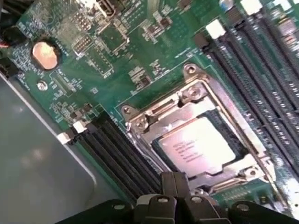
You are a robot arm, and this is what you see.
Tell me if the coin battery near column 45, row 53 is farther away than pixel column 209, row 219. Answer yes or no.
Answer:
Yes.
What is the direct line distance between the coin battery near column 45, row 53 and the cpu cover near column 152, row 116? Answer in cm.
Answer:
8.6 cm.
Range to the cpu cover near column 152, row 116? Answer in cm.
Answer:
18.6 cm.
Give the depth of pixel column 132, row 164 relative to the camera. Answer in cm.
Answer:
21.5 cm.
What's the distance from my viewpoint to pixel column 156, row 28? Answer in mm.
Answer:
162 mm.
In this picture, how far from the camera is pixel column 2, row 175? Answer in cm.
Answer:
17.3 cm.
